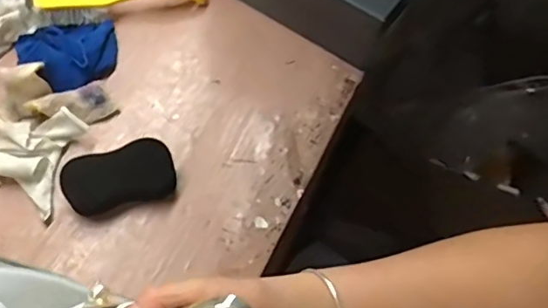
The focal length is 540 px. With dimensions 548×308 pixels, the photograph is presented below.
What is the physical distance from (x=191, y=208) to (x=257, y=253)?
0.088m

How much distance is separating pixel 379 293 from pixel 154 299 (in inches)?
6.12

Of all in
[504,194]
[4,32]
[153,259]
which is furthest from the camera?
[504,194]

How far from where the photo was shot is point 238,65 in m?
0.710

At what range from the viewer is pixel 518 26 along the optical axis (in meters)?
1.176

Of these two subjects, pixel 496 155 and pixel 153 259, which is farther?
pixel 496 155

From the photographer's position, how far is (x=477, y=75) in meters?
1.241

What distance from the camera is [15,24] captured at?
65.0cm

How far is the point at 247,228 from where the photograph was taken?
0.601 metres

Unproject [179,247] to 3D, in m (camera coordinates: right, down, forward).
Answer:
(-0.105, 0.102, 0.580)

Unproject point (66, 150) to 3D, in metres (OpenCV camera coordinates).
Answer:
(-0.250, -0.004, 0.616)

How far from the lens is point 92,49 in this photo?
2.134ft

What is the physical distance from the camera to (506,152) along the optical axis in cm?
105.5

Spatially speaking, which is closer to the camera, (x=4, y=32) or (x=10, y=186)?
(x=10, y=186)

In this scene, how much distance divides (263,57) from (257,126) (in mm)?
107

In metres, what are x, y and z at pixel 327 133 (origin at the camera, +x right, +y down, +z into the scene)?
(0.057, -0.023, 0.683)

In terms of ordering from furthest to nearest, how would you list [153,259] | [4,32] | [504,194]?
[504,194], [4,32], [153,259]

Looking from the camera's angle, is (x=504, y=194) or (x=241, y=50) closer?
(x=241, y=50)

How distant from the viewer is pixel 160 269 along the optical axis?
1.849ft

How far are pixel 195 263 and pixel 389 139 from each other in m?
0.568

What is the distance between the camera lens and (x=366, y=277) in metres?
0.392

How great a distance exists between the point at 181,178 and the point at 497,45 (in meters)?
0.834

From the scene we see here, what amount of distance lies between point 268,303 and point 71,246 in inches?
12.13
